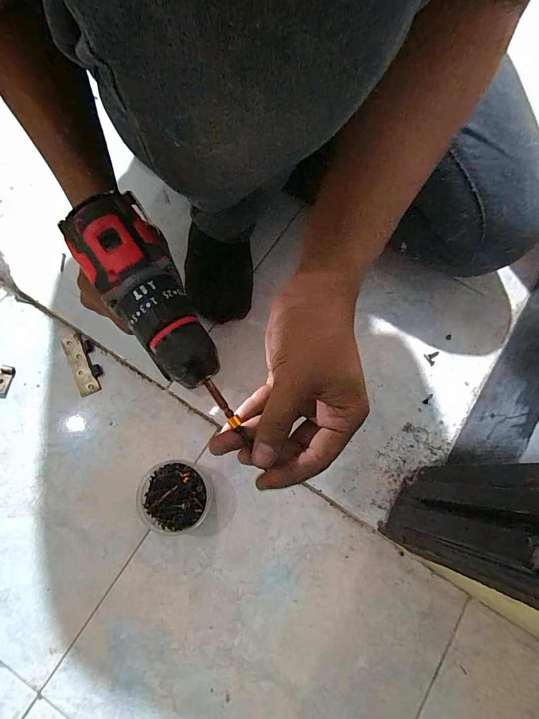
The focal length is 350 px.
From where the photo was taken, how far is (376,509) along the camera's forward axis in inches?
18.23

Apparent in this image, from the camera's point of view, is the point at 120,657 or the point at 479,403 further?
the point at 479,403

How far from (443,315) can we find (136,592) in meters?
0.592

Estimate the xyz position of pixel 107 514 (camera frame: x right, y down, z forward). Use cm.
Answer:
(-22.0, 21.2, 44.4)

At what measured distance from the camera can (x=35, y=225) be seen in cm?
56.3

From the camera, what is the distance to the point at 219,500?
0.465 metres

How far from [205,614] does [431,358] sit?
1.550ft

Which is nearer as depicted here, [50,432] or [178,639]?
[178,639]

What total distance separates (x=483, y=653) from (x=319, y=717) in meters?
0.223

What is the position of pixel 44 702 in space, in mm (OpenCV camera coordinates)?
(-274, 419, 378)

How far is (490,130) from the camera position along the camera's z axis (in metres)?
0.410

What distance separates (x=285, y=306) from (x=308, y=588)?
38.7 cm

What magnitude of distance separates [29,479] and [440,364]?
61.0 cm

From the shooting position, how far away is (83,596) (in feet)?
1.364

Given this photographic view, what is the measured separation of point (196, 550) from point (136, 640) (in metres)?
0.127

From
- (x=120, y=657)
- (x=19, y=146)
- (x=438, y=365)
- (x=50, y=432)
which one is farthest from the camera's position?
(x=19, y=146)

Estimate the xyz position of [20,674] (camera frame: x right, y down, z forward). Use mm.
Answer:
(-309, 391, 385)

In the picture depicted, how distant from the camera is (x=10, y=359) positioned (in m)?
0.501

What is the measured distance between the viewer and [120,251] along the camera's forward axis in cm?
23.2

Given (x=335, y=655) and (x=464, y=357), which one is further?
(x=464, y=357)

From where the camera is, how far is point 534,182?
43.8 cm

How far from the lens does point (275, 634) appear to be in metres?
0.420

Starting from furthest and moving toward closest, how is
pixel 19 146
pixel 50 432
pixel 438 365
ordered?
pixel 19 146 > pixel 438 365 > pixel 50 432
